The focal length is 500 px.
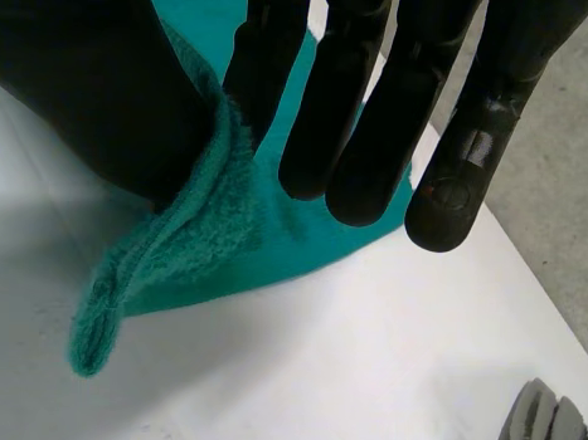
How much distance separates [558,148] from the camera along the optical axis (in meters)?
0.572

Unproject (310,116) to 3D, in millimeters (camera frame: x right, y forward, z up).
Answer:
(4, 135, 28)

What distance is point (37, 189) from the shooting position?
17.2 cm

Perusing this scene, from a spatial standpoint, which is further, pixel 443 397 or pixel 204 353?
pixel 443 397

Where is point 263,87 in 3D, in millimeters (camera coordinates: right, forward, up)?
(-9, 141, 37)

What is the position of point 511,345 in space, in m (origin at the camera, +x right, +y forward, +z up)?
(0.183, 0.414, -0.105)

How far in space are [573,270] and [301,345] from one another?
484 millimetres

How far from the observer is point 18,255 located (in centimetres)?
15.4

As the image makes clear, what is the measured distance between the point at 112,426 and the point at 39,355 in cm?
3.0

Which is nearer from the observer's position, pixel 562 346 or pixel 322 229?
pixel 322 229

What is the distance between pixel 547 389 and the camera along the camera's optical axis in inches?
14.42

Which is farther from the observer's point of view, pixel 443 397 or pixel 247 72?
pixel 443 397

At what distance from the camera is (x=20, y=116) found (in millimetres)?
184

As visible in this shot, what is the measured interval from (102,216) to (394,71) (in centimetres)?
11.9

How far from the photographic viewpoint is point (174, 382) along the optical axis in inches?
6.62

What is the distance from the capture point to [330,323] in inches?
9.79

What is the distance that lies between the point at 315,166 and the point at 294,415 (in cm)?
11.4

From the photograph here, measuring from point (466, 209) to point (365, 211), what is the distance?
0.078ft

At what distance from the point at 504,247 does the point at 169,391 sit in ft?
1.625

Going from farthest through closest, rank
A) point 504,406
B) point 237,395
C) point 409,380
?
1. point 504,406
2. point 409,380
3. point 237,395

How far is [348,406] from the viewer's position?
0.737 feet

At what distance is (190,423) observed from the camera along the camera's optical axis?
0.164 meters

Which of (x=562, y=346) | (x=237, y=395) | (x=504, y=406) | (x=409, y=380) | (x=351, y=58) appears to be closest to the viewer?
(x=351, y=58)
